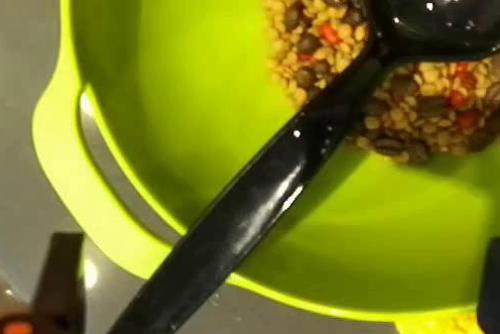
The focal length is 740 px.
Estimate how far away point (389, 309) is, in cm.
24.4
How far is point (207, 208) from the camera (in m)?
0.262
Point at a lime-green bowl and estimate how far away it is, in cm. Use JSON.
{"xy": [372, 251], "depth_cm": 27.5}
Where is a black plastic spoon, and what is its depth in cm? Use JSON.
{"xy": [448, 14], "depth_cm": 25.4}
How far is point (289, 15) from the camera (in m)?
0.295
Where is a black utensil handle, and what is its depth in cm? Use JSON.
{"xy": [228, 231], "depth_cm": 25.6}
